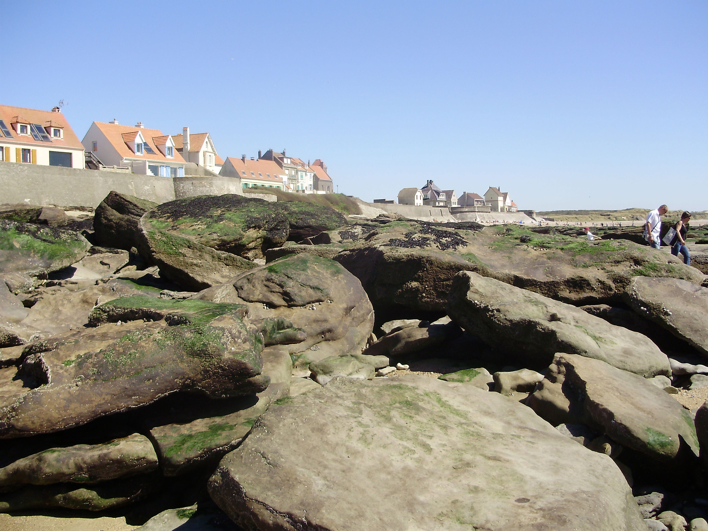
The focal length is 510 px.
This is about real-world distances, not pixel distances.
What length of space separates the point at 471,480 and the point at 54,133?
3778 centimetres

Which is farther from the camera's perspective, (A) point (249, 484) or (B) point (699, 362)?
(B) point (699, 362)

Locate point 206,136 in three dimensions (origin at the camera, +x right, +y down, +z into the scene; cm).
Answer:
(-1430, -1254, 4944)

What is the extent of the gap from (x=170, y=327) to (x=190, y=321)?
0.19m

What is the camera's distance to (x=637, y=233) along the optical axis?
661 inches

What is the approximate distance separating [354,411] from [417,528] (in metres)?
1.07

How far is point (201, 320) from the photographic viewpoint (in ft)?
13.1

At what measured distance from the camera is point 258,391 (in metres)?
3.73

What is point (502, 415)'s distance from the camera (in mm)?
3543

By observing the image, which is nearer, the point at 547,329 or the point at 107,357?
the point at 107,357

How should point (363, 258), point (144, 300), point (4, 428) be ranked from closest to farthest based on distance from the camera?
point (4, 428)
point (144, 300)
point (363, 258)

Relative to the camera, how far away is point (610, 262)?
6.62 meters

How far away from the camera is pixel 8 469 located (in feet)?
10.9

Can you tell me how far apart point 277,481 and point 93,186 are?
68.8 ft

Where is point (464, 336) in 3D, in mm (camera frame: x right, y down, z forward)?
(1310, 839, 6016)

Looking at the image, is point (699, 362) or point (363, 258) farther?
point (363, 258)

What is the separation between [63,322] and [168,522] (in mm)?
3146

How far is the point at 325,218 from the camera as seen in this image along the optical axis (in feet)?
35.3

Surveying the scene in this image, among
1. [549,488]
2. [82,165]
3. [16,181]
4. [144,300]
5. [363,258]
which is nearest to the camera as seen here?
[549,488]

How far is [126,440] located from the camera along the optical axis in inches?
135

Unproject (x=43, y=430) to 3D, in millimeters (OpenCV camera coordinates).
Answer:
(-1979, 1054, 3246)

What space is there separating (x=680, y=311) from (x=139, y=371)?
17.5 ft

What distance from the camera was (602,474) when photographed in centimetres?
278
